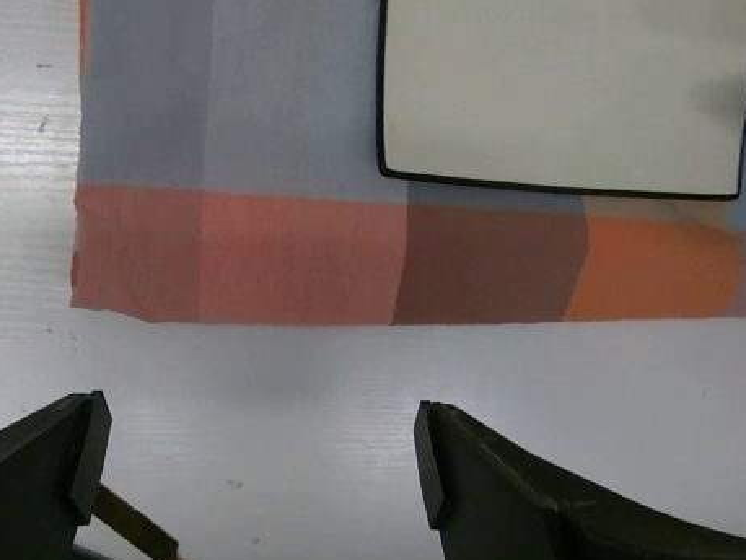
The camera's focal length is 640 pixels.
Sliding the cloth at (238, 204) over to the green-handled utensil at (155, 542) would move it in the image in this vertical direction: down.
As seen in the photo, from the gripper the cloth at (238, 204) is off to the left.
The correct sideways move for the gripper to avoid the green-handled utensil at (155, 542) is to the right.
